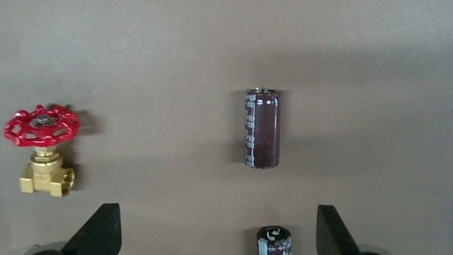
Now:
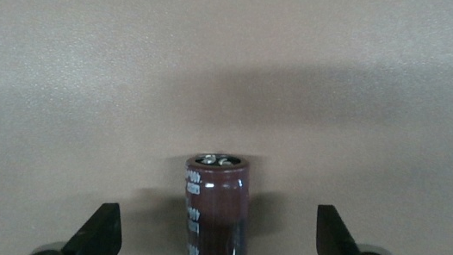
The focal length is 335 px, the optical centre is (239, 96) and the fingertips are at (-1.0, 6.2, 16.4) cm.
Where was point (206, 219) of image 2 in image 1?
[258, 120]
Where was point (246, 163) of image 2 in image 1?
[279, 92]
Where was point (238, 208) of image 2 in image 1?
[276, 115]
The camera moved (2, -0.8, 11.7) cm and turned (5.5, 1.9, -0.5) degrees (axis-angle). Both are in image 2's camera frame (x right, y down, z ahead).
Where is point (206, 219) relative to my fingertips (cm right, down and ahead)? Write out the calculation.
Match in image 1: (258, 120)
Lens distortion: small
Corrected for the turn = (258, 120) rotated by (-5.5, -1.9, 0.5) degrees = (247, 153)
Shift in y = 153 − 219 = -66 px
Pixels from centre = 153 − 96 = 57 px
Depth = (focal length × move down − pixels from centre × move ahead) ÷ shift = (335 × (-0.8) − 57 × 11.7) ÷ (-66) = (-268 − 666.9) ÷ (-66) = -934.9 ÷ (-66) = 14.2 cm
Right of the camera = (x − centre x) × depth ÷ focal length = (206 − 239) × 14.2 ÷ 335 = -1.4 cm
Down from the camera = (y − centre y) × depth ÷ focal length = (219 − 96) × 14.2 ÷ 335 = 5.2 cm
Offset = (right, down, depth) − fingertips = (-1.4, 5.2, 14.2) − (-1.0, 6.2, 16.4) = (-0.4, -1.0, -2.2) cm
Between the fingers? maybe
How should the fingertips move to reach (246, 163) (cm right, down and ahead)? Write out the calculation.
Match in image 1: (279, 92)
Lens distortion: small
Corrected for the turn = (279, 92) rotated by (-5.5, -1.9, 0.5) degrees = (268, 124)
Shift in y = 124 − 163 = -39 px
Pixels from centre = 124 − 96 = 28 px
Depth = (focal length × move down − pixels from centre × move ahead) ÷ shift = (335 × (-0.8) − 28 × 11.7) ÷ (-39) = (-268 − 327.6) ÷ (-39) = -595.6 ÷ (-39) = 15.3 cm
Right of the camera = (x − centre x) × depth ÷ focal length = (246 − 239) × 15.3 ÷ 335 = 0.3 cm
Down from the camera = (y − centre y) × depth ÷ focal length = (163 − 96) × 15.3 ÷ 335 = 3.1 cm
Offset = (right, down, depth) − fingertips = (0.3, 3.1, 15.3) − (-1.0, 6.2, 16.4) = (1.3, -3.1, -1.1) cm
Between the fingers? no
